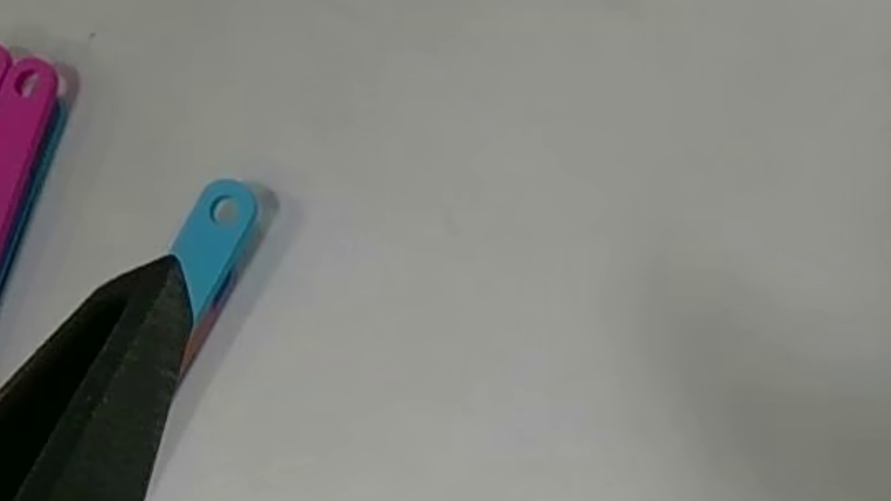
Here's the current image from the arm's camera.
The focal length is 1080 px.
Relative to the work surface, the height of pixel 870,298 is 0.0 cm.
